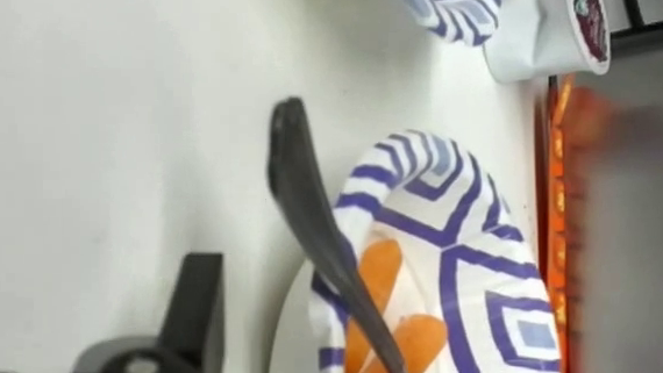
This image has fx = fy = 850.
**What's the range from the camera to the carrot bowl at (x=517, y=335)?**
0.290 meters.

**Okay, pixel (x=425, y=43) versus pixel (x=419, y=325): which one's closer to the camera?**
Pixel (x=419, y=325).

**Estimate the distance from the camera to pixel (x=300, y=21).**
0.255 meters.

**Along the viewing direction, how far away is pixel (x=216, y=307)?**
0.142 meters.

**between pixel (x=48, y=305) and pixel (x=358, y=108) which is further from camera**
Pixel (x=358, y=108).

**Estimate the distance from the camera to pixel (x=600, y=48).**
0.380 meters.

**Tell me the distance between pixel (x=216, y=307) and the carrot bowl at (x=517, y=335).**
0.172 meters.

